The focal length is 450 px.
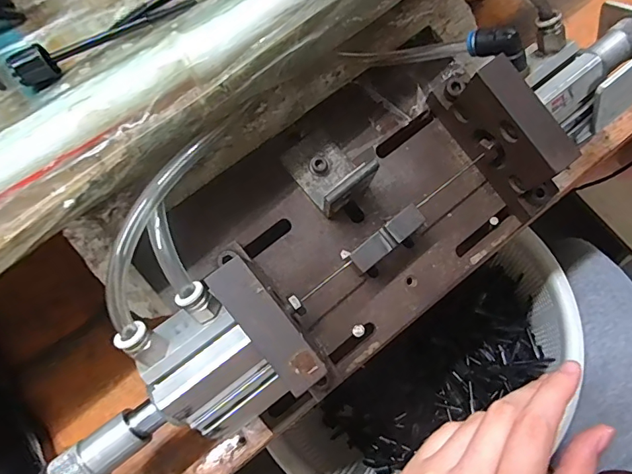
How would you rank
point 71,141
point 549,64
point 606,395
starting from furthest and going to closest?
point 606,395, point 549,64, point 71,141

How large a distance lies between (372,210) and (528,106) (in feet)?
0.369

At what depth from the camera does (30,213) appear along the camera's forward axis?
0.217 metres

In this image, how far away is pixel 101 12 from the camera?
10.17 inches

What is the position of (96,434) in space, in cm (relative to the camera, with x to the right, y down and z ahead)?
(-10.6, 9.9, 24.3)

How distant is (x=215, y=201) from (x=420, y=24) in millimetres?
193

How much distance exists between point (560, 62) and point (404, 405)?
37.1 cm

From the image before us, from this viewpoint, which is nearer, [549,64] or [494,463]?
[494,463]

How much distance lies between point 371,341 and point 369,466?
299 mm

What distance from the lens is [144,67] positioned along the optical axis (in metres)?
0.214

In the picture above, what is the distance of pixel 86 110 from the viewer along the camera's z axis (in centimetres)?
21.1

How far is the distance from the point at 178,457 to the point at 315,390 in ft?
0.353

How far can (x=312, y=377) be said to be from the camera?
0.700 ft

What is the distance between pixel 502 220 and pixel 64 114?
0.813ft

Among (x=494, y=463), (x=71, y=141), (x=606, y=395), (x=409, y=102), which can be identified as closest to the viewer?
(x=494, y=463)

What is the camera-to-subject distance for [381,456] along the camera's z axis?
51.0 cm

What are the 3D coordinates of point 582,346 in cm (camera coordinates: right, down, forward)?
(27.6, 11.3, 42.6)

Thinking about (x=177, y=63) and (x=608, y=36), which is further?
(x=608, y=36)

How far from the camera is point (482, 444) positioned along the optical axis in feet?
0.631

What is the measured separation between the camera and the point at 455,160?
0.981ft

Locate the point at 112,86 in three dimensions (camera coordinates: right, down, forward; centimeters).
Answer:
(-8.3, -6.3, 21.2)

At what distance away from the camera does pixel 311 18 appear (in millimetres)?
230
